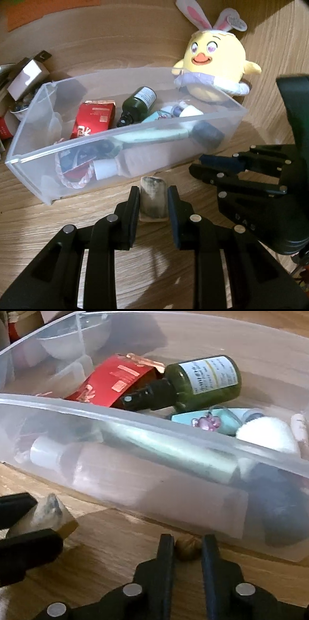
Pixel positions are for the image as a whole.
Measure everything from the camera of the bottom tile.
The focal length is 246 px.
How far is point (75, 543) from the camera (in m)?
0.130
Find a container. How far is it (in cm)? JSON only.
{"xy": [155, 483], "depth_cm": 10.8}
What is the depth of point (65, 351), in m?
0.209
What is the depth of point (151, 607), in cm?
7.3
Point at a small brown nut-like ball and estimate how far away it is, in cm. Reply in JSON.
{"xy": [188, 547], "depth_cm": 12.7}
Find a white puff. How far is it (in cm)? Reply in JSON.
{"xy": [268, 435], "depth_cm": 13.1}
